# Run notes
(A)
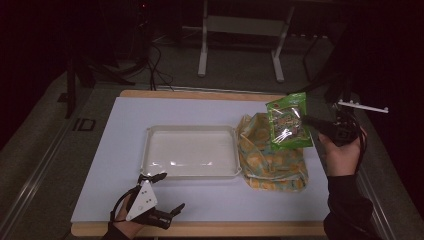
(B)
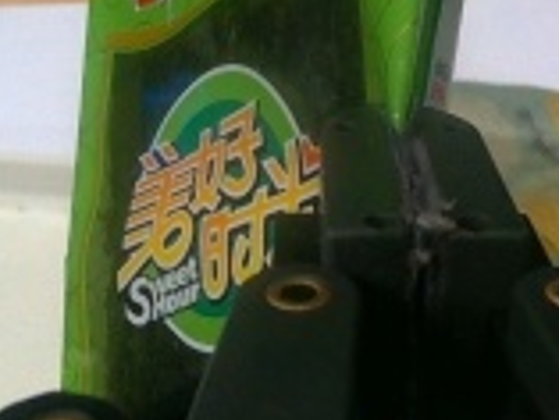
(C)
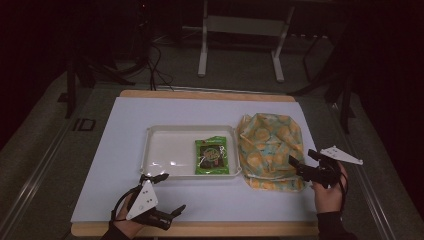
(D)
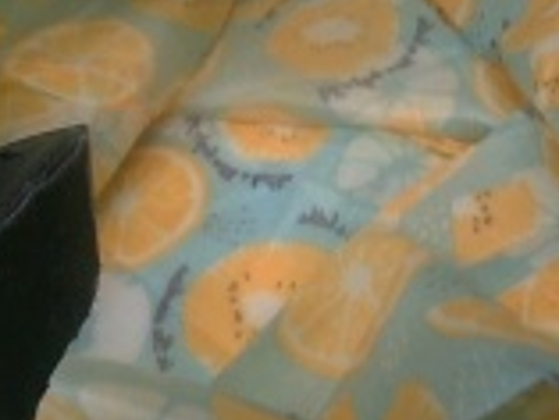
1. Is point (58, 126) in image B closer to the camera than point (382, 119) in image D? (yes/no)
No
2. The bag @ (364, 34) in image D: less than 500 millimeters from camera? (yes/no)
Yes
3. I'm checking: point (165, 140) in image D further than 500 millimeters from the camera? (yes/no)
No
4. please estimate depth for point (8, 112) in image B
546 millimeters
